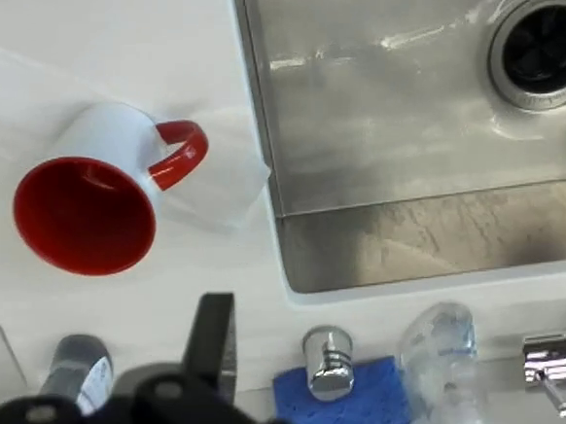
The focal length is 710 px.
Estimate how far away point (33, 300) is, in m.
0.61
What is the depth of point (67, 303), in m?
0.62
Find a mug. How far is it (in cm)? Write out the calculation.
Pixel: (94, 186)
Endpoints: (54, 265), (145, 114)
Apparent span = sqrt((145 - 54)^2 + (265 - 114)^2) = 176 px
Actual span: about 12.7 cm
Distance from the camera = focal length * actual span / apparent span = 710 * 12.7 / 176 = 51.2 cm
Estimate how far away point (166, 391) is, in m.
0.11
